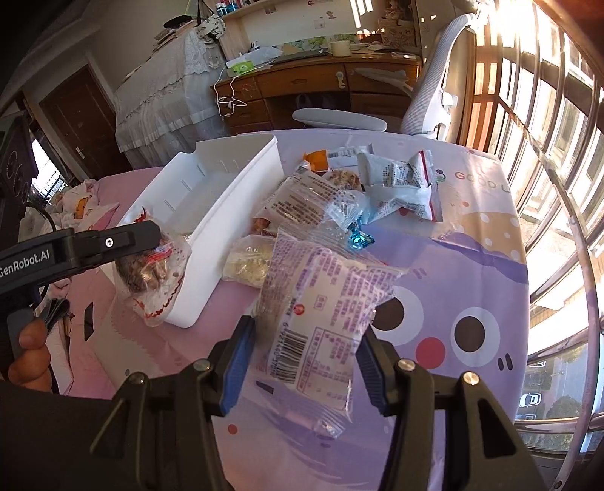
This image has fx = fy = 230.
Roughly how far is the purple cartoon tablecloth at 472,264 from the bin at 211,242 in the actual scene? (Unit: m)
0.325 m
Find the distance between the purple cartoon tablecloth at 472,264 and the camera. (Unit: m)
0.230 m
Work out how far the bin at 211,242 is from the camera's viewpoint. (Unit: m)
0.268 m
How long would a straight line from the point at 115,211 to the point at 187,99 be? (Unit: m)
0.830 m
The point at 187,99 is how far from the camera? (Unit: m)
1.072 m
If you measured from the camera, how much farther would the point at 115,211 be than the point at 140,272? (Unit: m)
0.751 m
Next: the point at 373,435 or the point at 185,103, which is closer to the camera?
the point at 373,435
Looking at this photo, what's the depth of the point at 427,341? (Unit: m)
0.203 m
